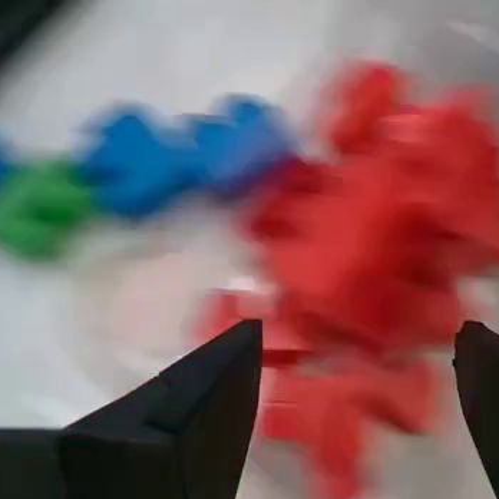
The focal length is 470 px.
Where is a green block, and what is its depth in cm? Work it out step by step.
Location: (27, 215)
Edge pixels: (1, 244), (78, 173)
Size in the image = √((78 − 1)² + (244 − 173)²) = 105 px
Actual size ≈ 6.0 cm
Distance = focal length × actual size ÷ size in the image = 470 × 6.0 ÷ 105 = 26.9 cm
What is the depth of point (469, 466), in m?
0.269
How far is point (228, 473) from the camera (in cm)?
8.4
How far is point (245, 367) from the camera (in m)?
0.091
